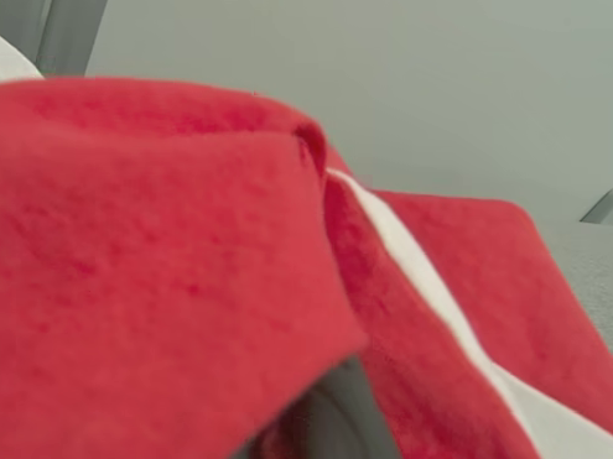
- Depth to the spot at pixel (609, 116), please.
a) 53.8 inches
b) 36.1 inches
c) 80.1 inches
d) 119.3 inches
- b)
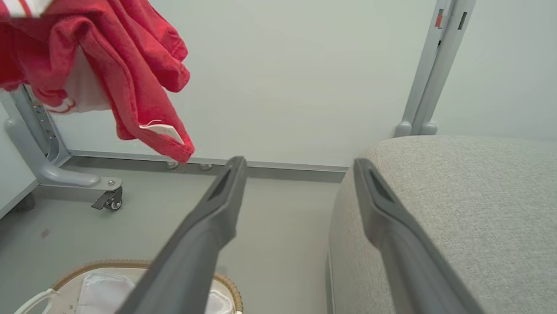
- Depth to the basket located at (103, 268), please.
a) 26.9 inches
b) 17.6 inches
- b)
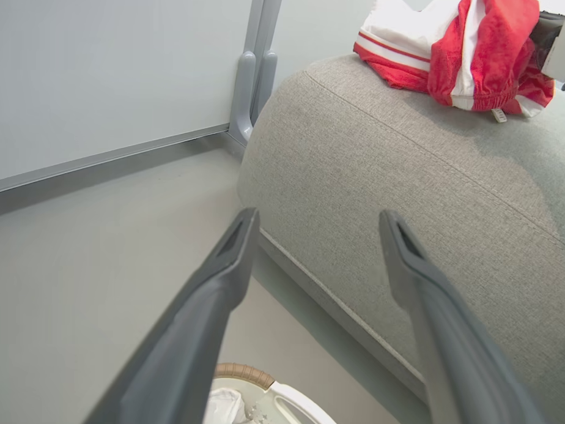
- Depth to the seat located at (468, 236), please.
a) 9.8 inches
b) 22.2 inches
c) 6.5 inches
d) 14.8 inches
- a)
